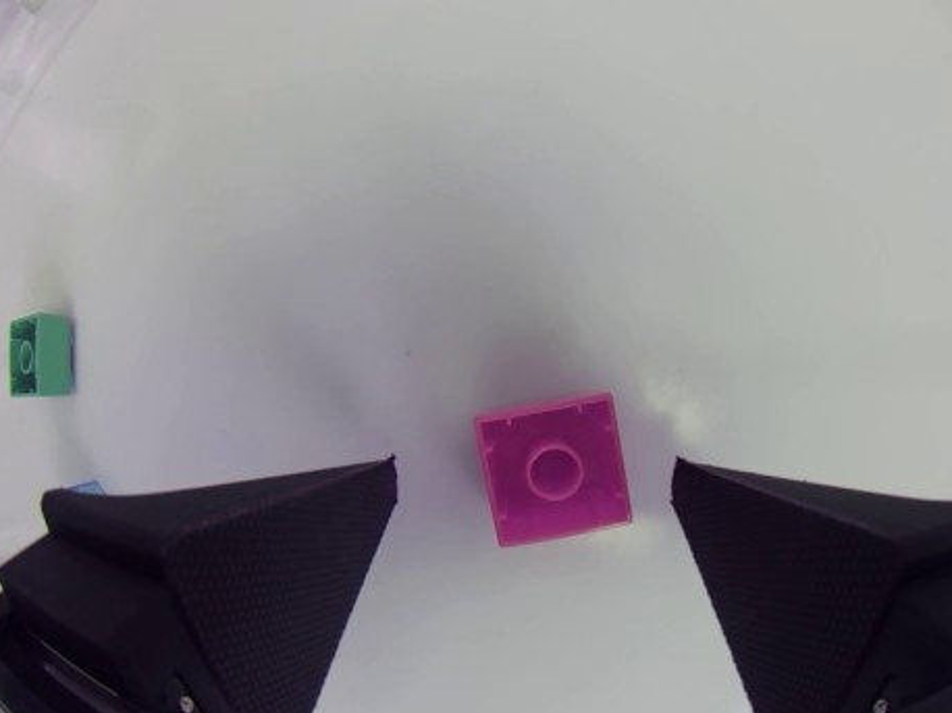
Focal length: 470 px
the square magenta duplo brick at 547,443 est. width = 3.1 centimetres
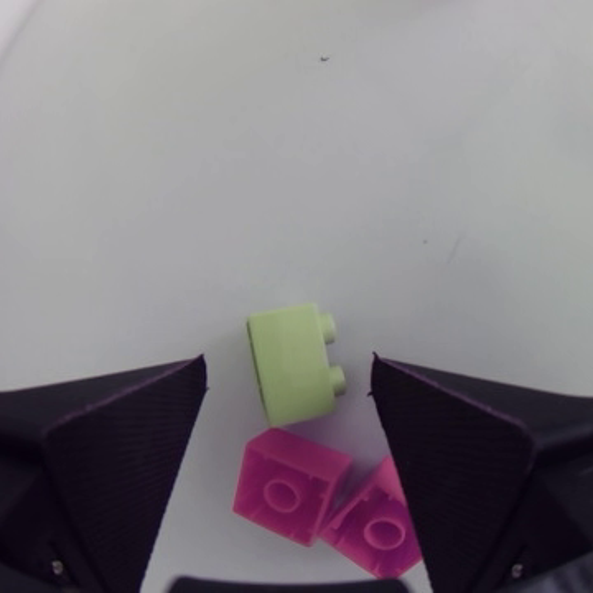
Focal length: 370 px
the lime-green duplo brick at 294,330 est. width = 1.9 centimetres
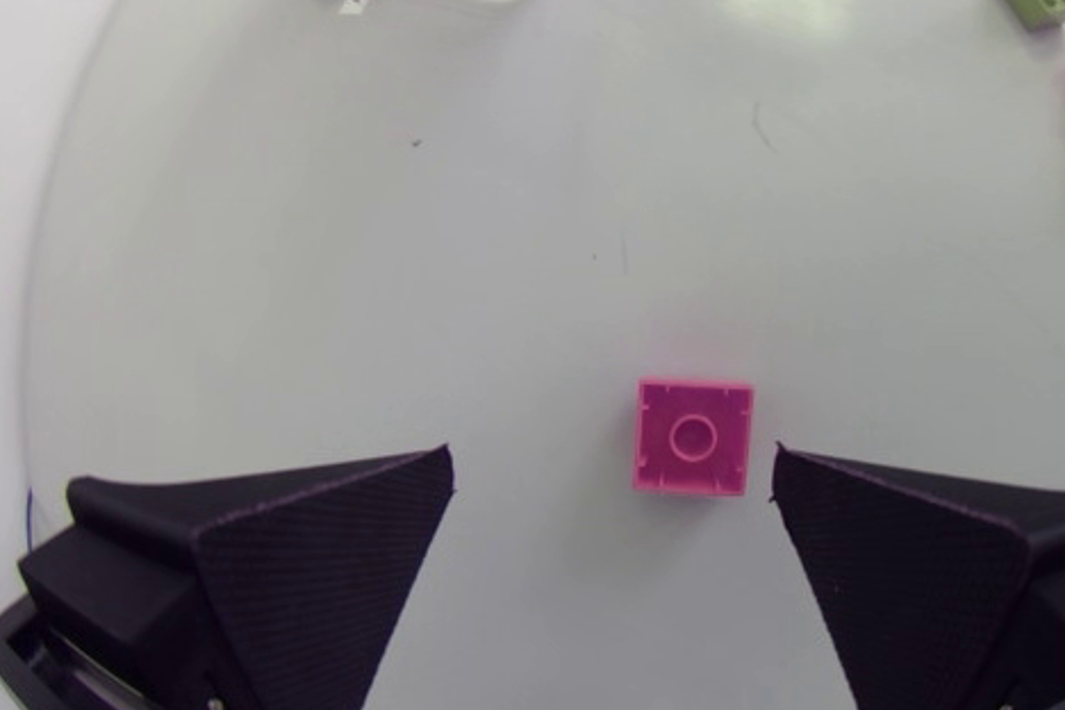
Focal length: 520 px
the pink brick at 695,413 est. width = 3.1 centimetres
